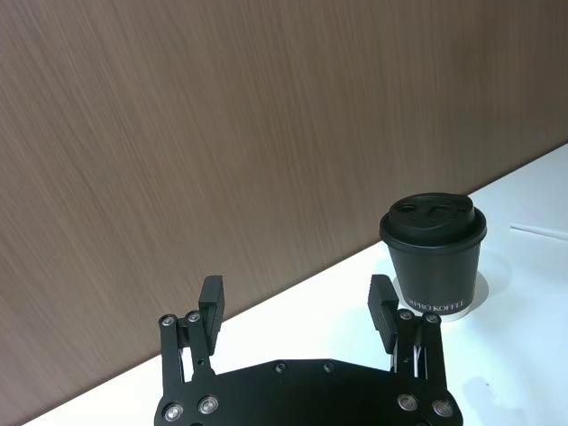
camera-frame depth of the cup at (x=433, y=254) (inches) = 11.5
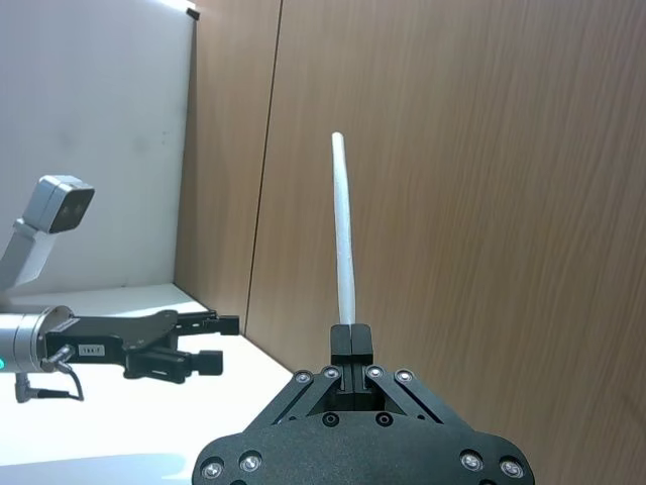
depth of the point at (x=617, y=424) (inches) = 13.6
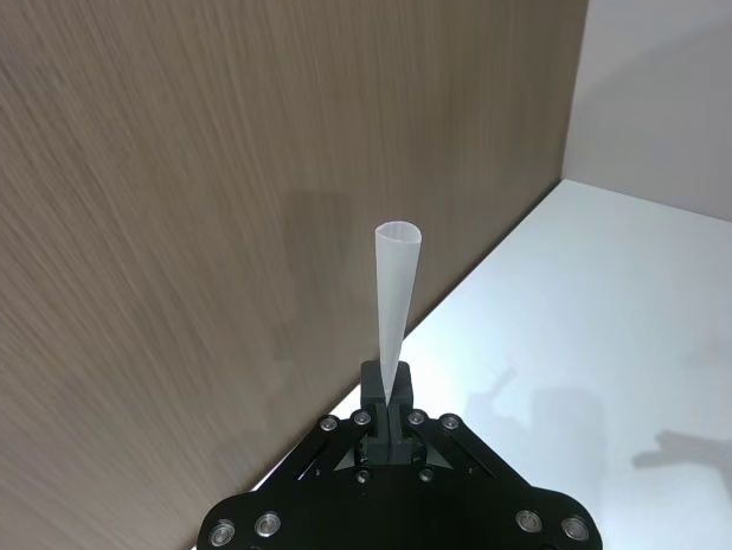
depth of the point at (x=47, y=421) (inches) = 9.5
